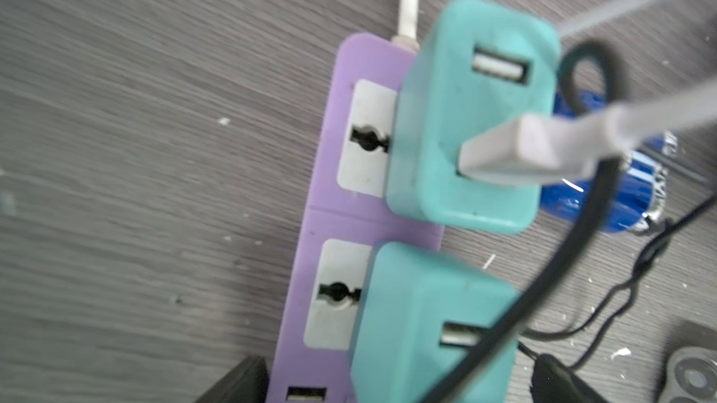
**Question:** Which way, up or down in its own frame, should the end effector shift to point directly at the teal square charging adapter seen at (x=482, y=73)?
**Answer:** Up

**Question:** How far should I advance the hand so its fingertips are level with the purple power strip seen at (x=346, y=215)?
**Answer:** Around 16 mm

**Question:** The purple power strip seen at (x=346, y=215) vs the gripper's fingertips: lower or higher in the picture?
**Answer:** Higher

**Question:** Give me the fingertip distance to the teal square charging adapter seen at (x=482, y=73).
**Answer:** Around 89 mm

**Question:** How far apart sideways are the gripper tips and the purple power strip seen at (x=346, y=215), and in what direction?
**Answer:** Left: 15 mm

